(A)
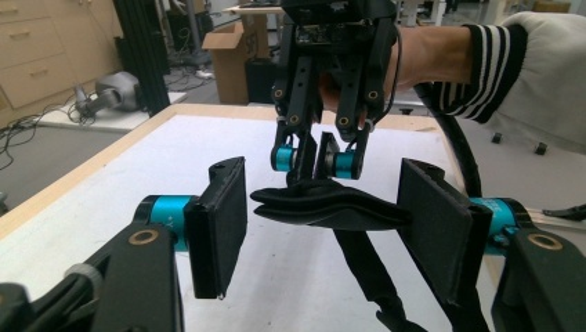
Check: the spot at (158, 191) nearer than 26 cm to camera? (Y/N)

N.

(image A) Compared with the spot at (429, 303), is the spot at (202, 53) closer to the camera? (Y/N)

N.

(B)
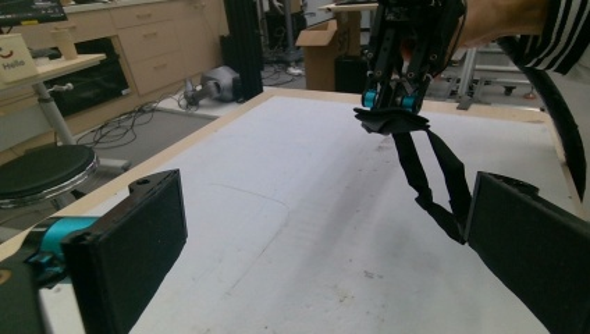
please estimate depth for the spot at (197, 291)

Seen from the camera, the spot at (197, 291) lies at a depth of 25.9 cm.

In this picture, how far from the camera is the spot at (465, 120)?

The spot at (465, 120) appears at a camera distance of 50.3 cm.

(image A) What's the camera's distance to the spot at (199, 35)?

The estimated depth of the spot at (199, 35) from the camera is 339.0 cm.

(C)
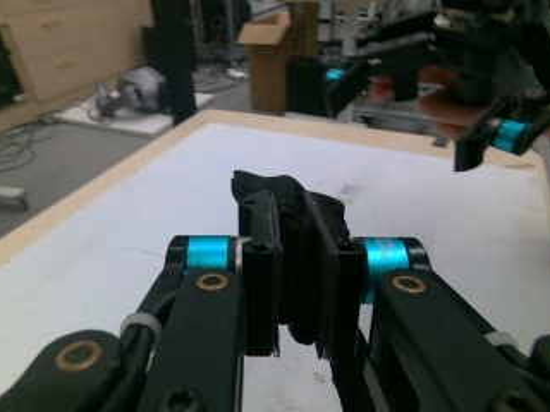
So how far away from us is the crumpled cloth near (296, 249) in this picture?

From the lens, the crumpled cloth near (296, 249) is about 9.7 cm away.

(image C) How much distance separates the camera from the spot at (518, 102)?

The camera's distance to the spot at (518, 102) comes out to 20.2 cm.

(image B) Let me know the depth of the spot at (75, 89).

The spot at (75, 89) sits 221.4 cm from the camera.

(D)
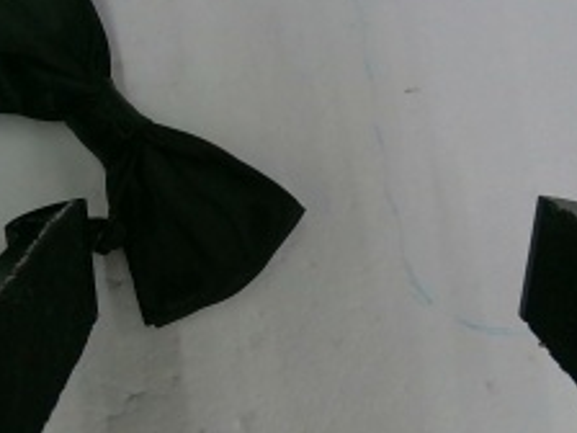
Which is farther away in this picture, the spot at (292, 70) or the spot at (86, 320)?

In this photo, of the spot at (292, 70) and the spot at (86, 320), the more distant one is the spot at (292, 70).

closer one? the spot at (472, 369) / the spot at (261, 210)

Depth-wise, of the spot at (472, 369) and the spot at (261, 210), the nearer is the spot at (261, 210).

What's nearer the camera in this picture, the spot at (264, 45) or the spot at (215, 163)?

Of the spot at (264, 45) and the spot at (215, 163), the lower depth value goes to the spot at (215, 163).

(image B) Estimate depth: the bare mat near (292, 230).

The distance from the camera to the bare mat near (292, 230) is 31.3 cm.

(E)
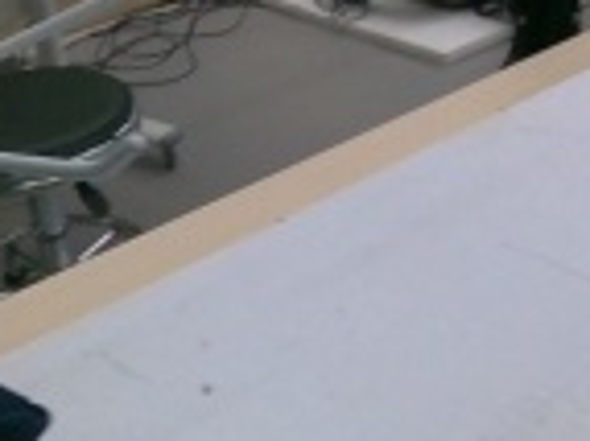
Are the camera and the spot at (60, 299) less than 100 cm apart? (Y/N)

Y.

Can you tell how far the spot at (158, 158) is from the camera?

Seen from the camera, the spot at (158, 158) lies at a depth of 195.2 cm.

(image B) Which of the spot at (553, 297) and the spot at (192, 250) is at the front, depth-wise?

Comparing how far the spot at (553, 297) and the spot at (192, 250) are from the camera, the nearer is the spot at (553, 297).

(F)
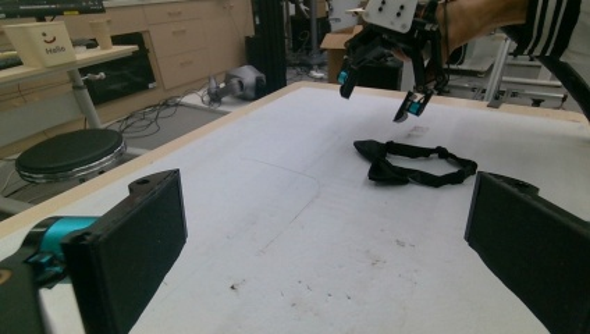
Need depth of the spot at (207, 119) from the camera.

From where the picture was taken, the spot at (207, 119) is about 230.3 cm away.

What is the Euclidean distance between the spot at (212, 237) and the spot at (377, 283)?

A straight line from the spot at (212, 237) to the spot at (377, 283) would be 15.2 cm long.

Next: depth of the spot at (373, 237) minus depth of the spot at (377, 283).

The depth of the spot at (373, 237) exceeds that of the spot at (377, 283) by 4.3 cm.

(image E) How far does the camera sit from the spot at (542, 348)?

Relative to the camera, the spot at (542, 348) sits at a depth of 41.7 cm.

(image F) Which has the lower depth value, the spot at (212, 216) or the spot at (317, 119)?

Of the spot at (212, 216) and the spot at (317, 119), the one in front from the camera's view is the spot at (212, 216).

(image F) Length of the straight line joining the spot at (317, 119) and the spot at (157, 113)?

Measured in 3D, the distance from the spot at (317, 119) to the spot at (157, 113) is 232.2 cm.

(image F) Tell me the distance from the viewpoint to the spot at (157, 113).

The spot at (157, 113) lies at roughly 249.6 cm from the camera.

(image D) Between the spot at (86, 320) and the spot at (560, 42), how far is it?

Taking depth into account, the spot at (560, 42) and the spot at (86, 320) are 17.0 cm apart.

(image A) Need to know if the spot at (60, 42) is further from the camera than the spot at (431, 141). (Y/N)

Y.

